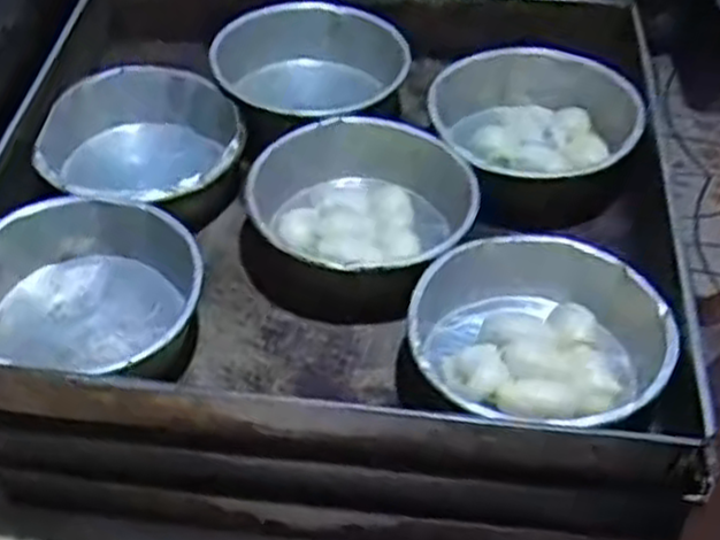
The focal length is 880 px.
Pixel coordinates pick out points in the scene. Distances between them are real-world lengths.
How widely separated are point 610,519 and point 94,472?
0.32 metres

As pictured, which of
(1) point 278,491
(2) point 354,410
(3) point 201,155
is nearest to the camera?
(2) point 354,410

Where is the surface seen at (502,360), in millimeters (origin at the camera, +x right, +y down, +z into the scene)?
(87, 56, 549)

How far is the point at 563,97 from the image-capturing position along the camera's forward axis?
761 millimetres

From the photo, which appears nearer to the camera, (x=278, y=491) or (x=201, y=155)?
(x=278, y=491)

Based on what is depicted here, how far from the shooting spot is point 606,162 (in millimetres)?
642

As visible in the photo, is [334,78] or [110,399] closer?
[110,399]

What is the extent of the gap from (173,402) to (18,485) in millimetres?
181

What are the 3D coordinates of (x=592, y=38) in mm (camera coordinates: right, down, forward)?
(197, -196, 804)

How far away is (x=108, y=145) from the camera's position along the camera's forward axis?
719 millimetres

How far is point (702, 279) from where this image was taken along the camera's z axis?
193.3cm

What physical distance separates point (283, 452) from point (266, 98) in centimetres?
42.5

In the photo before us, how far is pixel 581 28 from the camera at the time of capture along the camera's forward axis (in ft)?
2.62

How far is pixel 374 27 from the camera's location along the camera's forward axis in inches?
30.17

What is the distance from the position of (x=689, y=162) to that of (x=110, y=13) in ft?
5.56

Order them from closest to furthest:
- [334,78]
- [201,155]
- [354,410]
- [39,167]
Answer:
[354,410], [39,167], [201,155], [334,78]

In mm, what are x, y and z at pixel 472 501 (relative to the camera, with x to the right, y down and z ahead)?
(67, 139, 525)

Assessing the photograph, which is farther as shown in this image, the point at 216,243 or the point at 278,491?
the point at 216,243

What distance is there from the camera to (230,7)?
81.2 centimetres

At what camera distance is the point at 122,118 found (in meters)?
0.72

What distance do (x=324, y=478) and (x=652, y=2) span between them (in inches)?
94.22

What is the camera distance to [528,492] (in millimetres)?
516

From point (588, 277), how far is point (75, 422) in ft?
1.10
